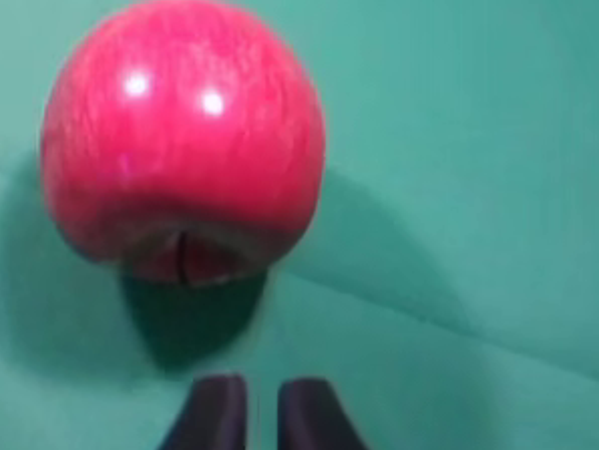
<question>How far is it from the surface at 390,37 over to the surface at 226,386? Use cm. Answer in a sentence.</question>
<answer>The segment joining the surface at 390,37 and the surface at 226,386 has a length of 24.5 cm.</answer>
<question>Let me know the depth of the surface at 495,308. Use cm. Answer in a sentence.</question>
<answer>In this image, the depth of the surface at 495,308 is roughly 31.1 cm.</answer>
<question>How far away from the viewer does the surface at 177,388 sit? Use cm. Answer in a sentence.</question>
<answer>The surface at 177,388 has a depth from the camera of 29.0 cm.</answer>
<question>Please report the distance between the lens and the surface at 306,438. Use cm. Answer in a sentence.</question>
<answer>The surface at 306,438 sits 10.1 cm from the camera.</answer>
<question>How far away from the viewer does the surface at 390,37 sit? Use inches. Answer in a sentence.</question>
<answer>The surface at 390,37 sits 13.4 in from the camera.</answer>
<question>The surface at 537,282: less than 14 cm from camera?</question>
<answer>No</answer>
